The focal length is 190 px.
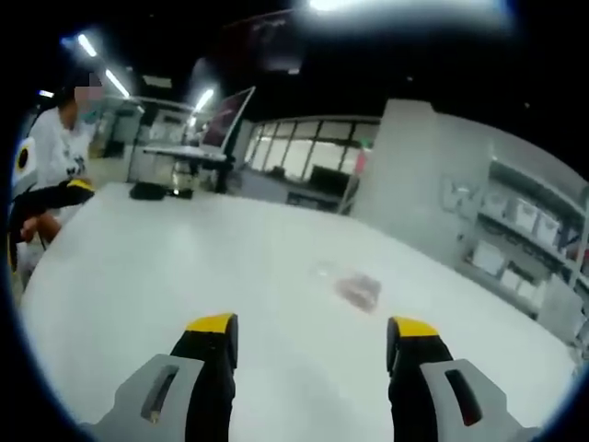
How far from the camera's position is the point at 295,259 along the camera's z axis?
0.368 m

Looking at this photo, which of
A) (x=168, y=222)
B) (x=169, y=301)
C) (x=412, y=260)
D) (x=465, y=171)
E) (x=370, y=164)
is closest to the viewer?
(x=169, y=301)

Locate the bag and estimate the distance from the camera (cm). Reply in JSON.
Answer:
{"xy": [359, 291], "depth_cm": 31.6}

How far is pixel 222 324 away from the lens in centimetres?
8.7

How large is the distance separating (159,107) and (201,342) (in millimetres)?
5252

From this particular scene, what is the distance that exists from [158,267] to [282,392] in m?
0.201

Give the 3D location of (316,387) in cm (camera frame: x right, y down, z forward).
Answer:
(0.7, 13.2, 12.2)

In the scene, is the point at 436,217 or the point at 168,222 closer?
the point at 168,222

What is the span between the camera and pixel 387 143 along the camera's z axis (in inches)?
94.32

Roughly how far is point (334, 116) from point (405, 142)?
2.102 meters

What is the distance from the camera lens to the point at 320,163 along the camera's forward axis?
3863 millimetres

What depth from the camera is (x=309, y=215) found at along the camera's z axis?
2.797ft

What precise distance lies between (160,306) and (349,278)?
12.25 inches

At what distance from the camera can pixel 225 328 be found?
0.084m

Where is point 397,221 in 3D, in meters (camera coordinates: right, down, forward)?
(1.145, -0.083, 2.304)

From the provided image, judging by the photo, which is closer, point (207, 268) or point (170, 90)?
point (207, 268)

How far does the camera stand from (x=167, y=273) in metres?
0.188

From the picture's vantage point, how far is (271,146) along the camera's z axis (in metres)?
4.930
